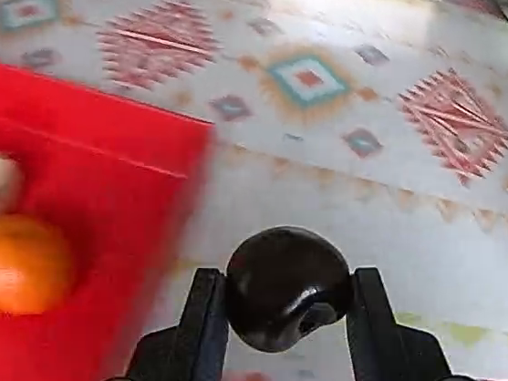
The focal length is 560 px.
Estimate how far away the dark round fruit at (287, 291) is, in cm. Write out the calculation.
Real size: about 2.5 cm
Endpoints: (254, 234), (311, 332)
Size in the image = sqrt((311 - 254)^2 + (332 - 234)^2) = 113 px
Distance = focal length * real size / size in the image = 560 * 2.5 / 113 = 12.4 cm
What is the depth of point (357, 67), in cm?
34.3
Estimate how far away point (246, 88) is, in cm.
30.6
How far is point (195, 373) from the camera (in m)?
0.09
